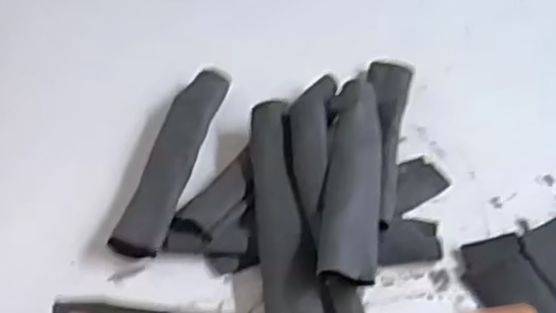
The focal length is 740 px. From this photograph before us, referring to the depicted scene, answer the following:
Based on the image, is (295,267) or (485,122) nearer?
(295,267)

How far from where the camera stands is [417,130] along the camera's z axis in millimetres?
606

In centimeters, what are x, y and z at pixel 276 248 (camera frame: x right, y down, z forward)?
(-0.1, 6.1, 49.2)

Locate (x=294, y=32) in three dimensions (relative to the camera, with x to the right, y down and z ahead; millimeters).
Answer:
(17, -125, 746)

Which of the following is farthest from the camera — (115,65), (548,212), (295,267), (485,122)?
(115,65)

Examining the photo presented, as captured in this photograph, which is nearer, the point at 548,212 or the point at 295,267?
the point at 295,267

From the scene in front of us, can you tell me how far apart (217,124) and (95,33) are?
20.3cm

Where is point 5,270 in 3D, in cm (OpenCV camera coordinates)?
(-18.4, 7.6, 50.5)

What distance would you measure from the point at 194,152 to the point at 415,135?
0.180m

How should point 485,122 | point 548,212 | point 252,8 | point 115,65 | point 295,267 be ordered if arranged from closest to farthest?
point 295,267 → point 548,212 → point 485,122 → point 115,65 → point 252,8

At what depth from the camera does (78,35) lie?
2.361 feet

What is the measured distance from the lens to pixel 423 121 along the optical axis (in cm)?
61.6

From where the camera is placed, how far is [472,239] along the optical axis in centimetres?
53.7

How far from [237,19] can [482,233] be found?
353 mm

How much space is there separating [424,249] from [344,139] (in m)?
0.098

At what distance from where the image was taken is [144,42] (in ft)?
2.354

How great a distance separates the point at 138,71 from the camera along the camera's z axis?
692mm

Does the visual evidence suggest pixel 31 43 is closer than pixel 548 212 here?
No

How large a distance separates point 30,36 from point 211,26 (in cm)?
17.4

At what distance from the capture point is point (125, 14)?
2.461ft

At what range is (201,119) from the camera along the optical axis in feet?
1.910

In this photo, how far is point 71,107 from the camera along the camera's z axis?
25.73 inches

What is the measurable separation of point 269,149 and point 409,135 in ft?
0.413
